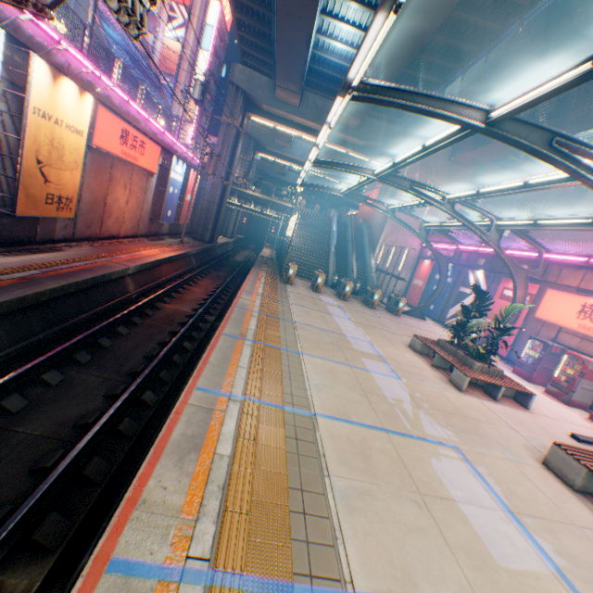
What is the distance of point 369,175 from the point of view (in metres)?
13.5

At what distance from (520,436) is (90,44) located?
67.8 feet

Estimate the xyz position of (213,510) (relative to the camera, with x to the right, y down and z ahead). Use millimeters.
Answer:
(-954, 2458, 3412)

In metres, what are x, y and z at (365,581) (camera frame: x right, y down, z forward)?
(0.73, 3.02, 3.14)

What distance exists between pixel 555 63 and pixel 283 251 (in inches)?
808

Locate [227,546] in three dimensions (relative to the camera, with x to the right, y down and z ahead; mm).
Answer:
(-715, 2587, 3072)

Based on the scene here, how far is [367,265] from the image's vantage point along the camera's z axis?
2878 centimetres

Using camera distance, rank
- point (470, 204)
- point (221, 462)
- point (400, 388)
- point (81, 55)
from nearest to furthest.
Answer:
point (221, 462), point (400, 388), point (81, 55), point (470, 204)

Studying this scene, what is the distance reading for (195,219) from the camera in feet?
101

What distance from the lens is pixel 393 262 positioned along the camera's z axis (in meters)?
29.5

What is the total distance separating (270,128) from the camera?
126 ft

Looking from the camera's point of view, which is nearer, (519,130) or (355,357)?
(519,130)

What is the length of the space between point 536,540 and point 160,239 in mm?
23435

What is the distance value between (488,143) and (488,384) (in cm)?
2041

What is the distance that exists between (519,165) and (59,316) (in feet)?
112

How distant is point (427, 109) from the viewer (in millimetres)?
6387

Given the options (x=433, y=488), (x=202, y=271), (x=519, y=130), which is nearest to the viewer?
(x=433, y=488)

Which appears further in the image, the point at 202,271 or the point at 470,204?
the point at 202,271

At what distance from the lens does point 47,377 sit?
6238mm

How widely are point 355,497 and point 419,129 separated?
31128 millimetres

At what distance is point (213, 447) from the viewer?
433cm

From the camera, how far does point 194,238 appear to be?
28.6 m

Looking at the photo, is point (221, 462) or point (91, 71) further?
point (91, 71)
